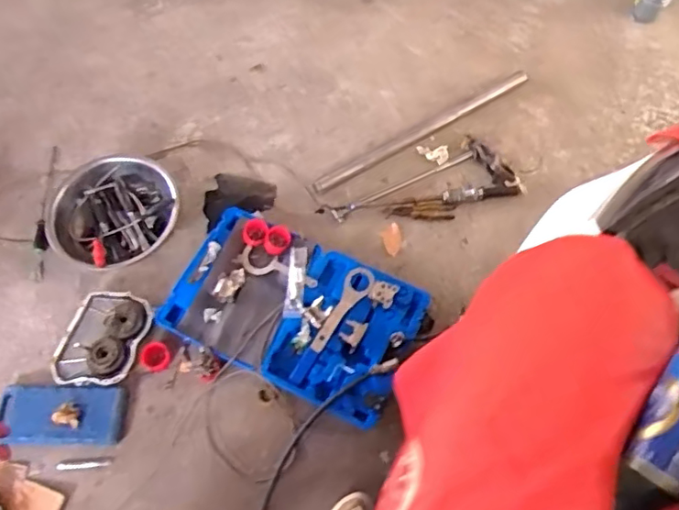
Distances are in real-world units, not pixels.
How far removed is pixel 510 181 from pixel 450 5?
2.667ft

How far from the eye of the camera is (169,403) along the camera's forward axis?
1508mm

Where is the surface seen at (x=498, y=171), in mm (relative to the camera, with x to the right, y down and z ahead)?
(503, -263, 1747)

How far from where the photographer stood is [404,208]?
1.701 meters

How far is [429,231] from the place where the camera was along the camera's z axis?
168.6 centimetres

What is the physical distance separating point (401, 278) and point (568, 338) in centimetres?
94.5

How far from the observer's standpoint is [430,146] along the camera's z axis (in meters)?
1.798

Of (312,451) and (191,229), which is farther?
(191,229)

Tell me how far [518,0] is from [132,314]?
1778mm

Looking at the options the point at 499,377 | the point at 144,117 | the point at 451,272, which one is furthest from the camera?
the point at 144,117

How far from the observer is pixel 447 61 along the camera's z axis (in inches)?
78.63

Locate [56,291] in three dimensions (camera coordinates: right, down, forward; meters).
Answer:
(-0.808, 0.102, 1.626)

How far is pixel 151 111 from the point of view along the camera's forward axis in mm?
1942

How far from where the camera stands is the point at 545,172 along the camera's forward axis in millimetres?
1771

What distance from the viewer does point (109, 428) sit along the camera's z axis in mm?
1478

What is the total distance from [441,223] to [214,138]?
811 millimetres

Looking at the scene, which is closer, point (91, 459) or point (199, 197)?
point (91, 459)

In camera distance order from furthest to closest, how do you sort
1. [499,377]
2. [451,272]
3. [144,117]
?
[144,117], [451,272], [499,377]

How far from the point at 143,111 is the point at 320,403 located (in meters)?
1.141

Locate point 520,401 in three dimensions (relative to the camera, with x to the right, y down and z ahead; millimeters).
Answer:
(208, 167, 642)

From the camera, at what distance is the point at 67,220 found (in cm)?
171.1

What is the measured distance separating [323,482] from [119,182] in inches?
41.65

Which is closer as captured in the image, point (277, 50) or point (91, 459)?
point (91, 459)
